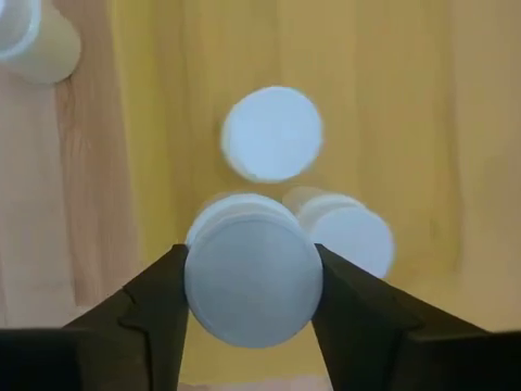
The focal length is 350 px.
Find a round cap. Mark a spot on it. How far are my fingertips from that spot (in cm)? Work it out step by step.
Where the fingertips would meet: pixel (247, 257), depth ≈ 10.9 cm
Round cap: pixel (271, 130), depth ≈ 13.4 cm
Forward = object depth − fingertip depth = 13.4 − 10.9 = 2.5 cm
Right of the fingertips ≈ 1.2 cm
Down from the fingertips ≈ -4.4 cm
Straight-line distance = √(forward² + right² + down²) = √(2.5² + 1.2² + (-4.4)²) = 5.2 cm
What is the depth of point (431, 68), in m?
0.200
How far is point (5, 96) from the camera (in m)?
0.204
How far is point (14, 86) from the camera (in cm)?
20.3
